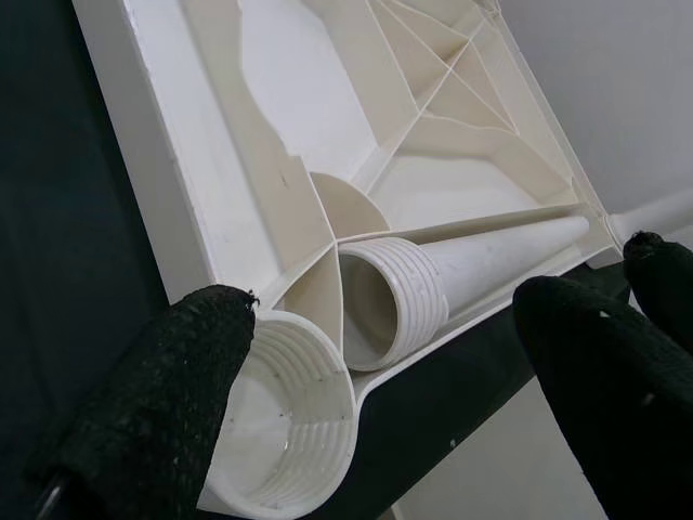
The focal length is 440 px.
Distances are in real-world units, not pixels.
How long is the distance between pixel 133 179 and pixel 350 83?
0.156 metres

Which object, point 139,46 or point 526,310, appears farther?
point 139,46

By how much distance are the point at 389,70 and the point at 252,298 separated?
0.205 metres

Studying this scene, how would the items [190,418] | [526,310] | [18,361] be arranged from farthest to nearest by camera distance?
1. [18,361]
2. [526,310]
3. [190,418]

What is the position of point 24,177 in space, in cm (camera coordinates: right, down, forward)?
(-10.6, -2.8, 14.1)

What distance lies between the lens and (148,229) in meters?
0.159

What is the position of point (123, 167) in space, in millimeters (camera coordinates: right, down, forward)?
(-85, -36, 164)

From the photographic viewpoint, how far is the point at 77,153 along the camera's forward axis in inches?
6.13

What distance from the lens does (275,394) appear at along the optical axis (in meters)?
0.145

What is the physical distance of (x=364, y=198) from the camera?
0.193 metres

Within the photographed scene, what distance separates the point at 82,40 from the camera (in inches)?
6.91

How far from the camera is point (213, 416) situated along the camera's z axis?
0.256 feet

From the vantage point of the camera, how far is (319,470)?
13.1 centimetres

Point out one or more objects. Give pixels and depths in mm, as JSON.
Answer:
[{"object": "threaded corner socket", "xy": [284, 438], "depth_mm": 144}]

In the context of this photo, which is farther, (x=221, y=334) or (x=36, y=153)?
(x=36, y=153)

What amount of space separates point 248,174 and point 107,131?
5.5 centimetres

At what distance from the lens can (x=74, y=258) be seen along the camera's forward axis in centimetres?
14.1

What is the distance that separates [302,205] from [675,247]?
14.6cm
